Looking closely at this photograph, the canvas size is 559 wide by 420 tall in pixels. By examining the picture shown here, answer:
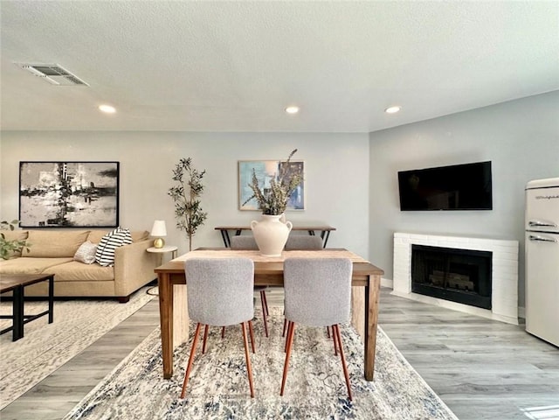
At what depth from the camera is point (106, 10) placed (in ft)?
5.10

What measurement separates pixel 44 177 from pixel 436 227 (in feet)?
20.0

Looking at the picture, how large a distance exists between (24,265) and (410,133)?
549cm

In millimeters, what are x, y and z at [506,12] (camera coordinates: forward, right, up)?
(1560, 1435, 1247)

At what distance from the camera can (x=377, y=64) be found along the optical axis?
2.11 m

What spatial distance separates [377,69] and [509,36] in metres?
0.88

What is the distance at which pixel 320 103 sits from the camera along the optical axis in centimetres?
295

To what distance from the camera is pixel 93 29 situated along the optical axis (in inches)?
67.5

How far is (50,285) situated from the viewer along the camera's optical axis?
8.43ft

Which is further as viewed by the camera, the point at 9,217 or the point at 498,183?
the point at 9,217

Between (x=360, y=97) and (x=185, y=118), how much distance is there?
234cm

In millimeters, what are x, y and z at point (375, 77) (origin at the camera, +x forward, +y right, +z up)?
(2330, 905, 1252)

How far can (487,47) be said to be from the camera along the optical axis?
1.88 metres

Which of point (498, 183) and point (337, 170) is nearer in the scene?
point (498, 183)

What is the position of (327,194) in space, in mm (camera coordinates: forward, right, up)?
(4125, 812, 256)

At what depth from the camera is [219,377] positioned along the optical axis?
1747 mm

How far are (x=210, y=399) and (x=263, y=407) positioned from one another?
0.34 meters

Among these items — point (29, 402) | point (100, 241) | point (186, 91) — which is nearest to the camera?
point (29, 402)

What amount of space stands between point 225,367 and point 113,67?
2.68m

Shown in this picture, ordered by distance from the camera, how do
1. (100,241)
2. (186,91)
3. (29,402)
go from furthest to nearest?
(100,241)
(186,91)
(29,402)

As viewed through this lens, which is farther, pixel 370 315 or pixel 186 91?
pixel 186 91

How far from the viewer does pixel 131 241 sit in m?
3.52

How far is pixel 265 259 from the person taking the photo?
6.46 ft
